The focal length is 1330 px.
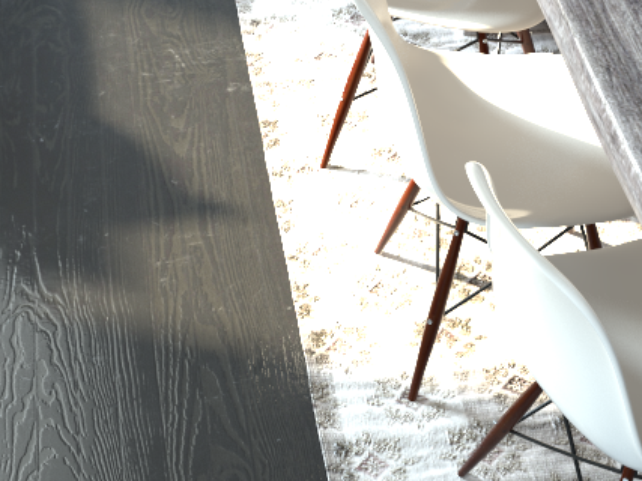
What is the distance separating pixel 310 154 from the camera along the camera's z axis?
2.91 metres

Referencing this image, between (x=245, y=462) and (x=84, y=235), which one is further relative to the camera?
(x=84, y=235)

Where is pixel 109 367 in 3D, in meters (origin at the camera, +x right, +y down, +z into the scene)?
(-0.40, 0.24, 2.48)

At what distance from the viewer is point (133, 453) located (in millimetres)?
2327

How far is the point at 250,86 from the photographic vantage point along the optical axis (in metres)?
3.10

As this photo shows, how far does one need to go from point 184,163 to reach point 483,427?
948 millimetres

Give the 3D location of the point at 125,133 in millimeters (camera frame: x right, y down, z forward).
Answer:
(-436, -238, 2986)

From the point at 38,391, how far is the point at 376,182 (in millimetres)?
853

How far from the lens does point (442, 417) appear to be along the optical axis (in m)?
2.37

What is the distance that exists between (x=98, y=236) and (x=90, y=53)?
2.13 feet

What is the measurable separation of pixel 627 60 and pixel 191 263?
1126mm

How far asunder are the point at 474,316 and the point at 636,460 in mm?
883

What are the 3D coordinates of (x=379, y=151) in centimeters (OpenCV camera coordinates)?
(12, -19, 291)

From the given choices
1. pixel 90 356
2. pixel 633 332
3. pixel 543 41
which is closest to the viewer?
pixel 633 332

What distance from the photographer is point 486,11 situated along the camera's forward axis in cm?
254

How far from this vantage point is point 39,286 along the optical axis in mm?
2639

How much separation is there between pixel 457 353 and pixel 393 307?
17 cm

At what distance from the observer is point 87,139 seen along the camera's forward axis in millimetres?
2974

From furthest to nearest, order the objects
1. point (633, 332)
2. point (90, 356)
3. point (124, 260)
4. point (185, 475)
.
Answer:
point (124, 260), point (90, 356), point (185, 475), point (633, 332)

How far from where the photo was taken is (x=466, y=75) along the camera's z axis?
7.86 feet

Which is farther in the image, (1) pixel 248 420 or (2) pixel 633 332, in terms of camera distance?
(1) pixel 248 420

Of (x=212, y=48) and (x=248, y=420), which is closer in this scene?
(x=248, y=420)

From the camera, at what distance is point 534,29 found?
10.6 ft
